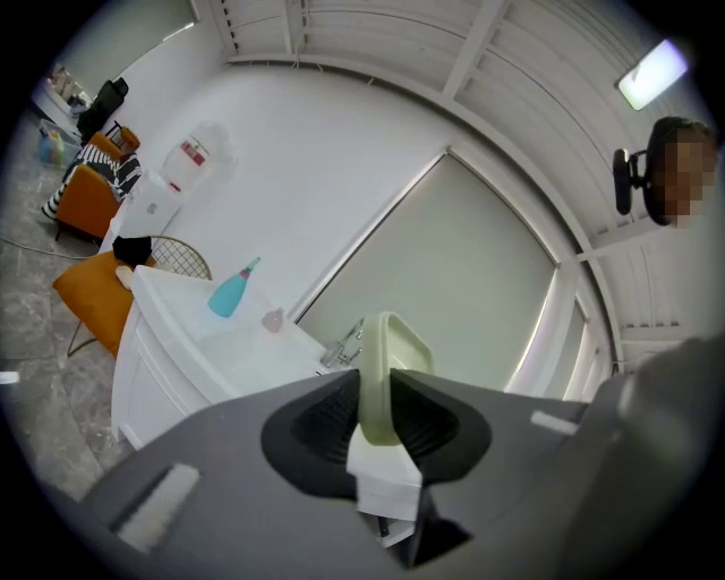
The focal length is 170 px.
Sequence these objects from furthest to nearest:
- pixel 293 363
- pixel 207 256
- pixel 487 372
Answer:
pixel 487 372 → pixel 207 256 → pixel 293 363

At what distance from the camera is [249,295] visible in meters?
0.64

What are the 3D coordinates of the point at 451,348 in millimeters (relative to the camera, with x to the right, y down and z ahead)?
(533, 371, 958)

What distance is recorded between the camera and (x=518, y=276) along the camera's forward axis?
1.07 m

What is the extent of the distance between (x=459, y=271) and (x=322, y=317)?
2.907 feet

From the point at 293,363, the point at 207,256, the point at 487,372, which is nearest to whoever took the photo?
the point at 293,363

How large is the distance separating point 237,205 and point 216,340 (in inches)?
31.51

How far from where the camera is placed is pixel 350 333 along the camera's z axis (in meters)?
0.66

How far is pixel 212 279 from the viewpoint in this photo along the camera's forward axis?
674 mm

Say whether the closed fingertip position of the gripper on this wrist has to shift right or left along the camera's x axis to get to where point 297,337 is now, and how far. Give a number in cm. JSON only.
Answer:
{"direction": "left", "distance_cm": 28.3}

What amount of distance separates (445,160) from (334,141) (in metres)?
0.89

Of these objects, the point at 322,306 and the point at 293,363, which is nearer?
the point at 293,363

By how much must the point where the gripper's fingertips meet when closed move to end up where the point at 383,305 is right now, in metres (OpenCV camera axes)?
(0.094, 0.040, 0.827)

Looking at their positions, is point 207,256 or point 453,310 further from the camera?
point 453,310

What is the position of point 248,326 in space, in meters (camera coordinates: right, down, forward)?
(-0.370, 0.122, 0.475)

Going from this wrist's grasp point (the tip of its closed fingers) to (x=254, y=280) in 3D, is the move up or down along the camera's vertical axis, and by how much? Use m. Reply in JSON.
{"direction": "up", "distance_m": 0.091}

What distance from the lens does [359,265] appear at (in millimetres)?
946

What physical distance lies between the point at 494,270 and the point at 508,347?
22.85 inches

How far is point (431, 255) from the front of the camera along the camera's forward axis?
1.00 metres

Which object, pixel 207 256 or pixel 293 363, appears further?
pixel 207 256

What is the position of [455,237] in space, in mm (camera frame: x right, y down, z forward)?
(608, -343, 1040)

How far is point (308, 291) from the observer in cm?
78.3

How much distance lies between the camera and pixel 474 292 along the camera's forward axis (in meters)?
1.01

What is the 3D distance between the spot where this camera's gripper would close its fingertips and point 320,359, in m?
0.61

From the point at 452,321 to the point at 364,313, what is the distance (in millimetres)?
550

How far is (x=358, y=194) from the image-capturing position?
80.3cm

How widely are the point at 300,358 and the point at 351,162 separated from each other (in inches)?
39.69
